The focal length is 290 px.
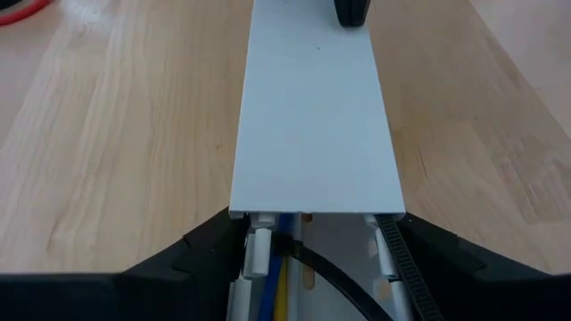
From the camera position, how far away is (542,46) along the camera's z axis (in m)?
0.180

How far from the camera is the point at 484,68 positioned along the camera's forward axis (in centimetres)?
17.3

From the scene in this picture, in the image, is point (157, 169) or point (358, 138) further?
point (157, 169)

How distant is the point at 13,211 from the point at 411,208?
0.193 meters

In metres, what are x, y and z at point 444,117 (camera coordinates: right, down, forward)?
(0.086, -0.025, 0.157)

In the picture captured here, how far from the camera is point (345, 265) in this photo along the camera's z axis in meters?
0.120

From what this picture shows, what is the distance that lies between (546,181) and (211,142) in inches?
6.57

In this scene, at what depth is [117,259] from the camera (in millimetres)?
128

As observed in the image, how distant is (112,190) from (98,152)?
0.027m

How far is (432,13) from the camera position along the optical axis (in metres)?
0.201

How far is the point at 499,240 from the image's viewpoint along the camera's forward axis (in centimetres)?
12.3

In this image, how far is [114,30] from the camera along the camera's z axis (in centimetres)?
21.0

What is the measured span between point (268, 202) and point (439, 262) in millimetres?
46

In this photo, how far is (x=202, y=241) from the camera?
0.072 metres

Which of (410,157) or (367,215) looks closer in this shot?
(367,215)

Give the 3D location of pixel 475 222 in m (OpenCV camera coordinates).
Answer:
(0.084, 0.026, 0.128)

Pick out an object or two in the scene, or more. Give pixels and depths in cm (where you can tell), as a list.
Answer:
- black ziptie (335, 273): 10.4 cm
- cables (273, 285)
- flat white lid (311, 116): 10.0 cm
